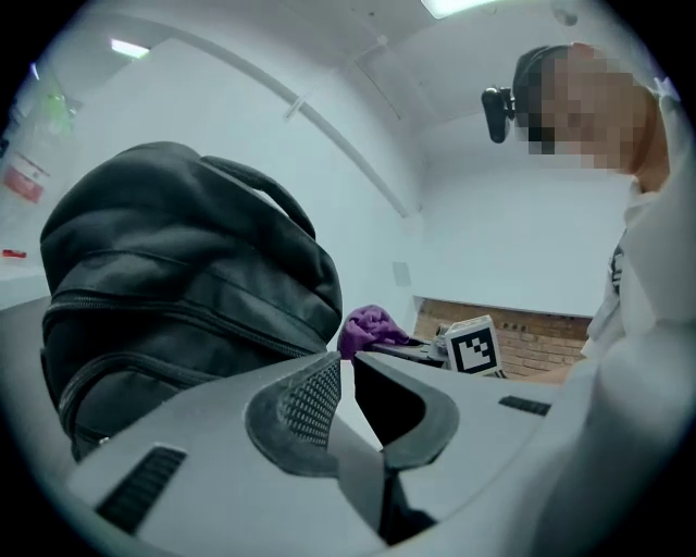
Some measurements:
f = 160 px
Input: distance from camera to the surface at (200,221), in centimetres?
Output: 9.2
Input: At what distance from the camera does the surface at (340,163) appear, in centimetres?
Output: 95.5
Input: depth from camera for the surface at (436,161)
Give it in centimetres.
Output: 164.6
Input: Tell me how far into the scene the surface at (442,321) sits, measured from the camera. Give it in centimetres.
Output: 124.8
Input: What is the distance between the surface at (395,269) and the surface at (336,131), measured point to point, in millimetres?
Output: 1129
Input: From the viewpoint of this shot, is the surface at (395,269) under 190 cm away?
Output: Yes
